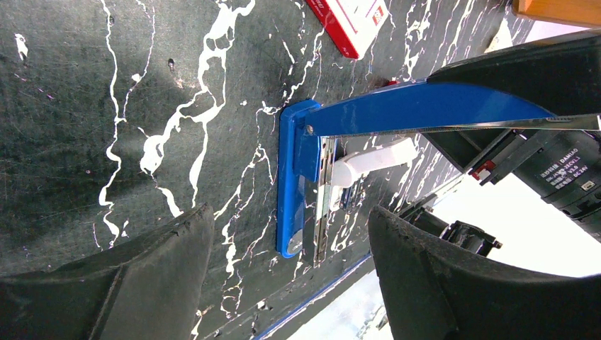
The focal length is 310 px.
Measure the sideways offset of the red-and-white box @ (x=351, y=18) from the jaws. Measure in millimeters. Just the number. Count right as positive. 37
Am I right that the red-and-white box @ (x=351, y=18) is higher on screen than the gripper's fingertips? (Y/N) Y.
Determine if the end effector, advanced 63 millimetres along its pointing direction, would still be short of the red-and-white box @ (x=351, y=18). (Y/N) Y.
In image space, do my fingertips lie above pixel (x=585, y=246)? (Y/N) Y.
